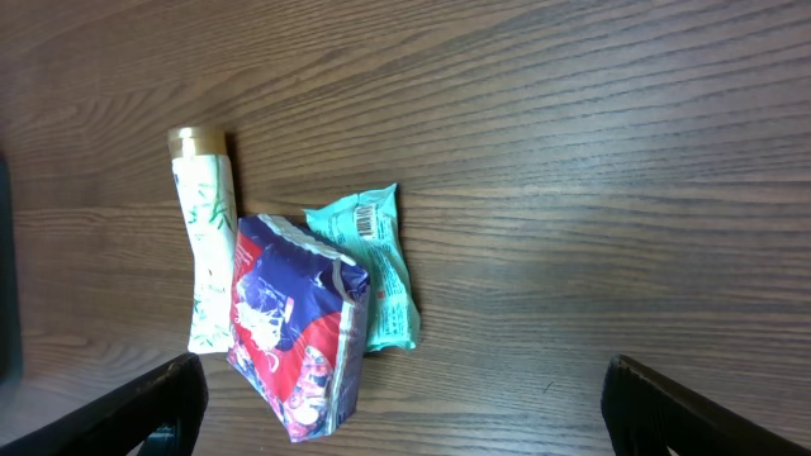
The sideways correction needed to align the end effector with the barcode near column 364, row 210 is 3 centimetres left.
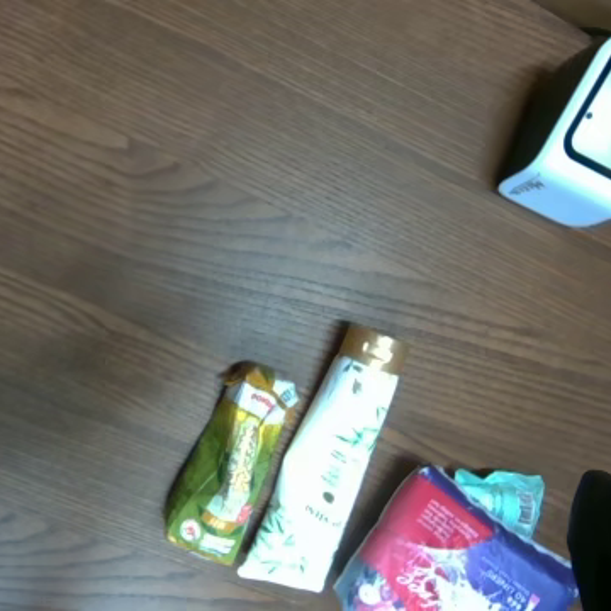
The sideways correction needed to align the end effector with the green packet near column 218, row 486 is 4 centimetres left.
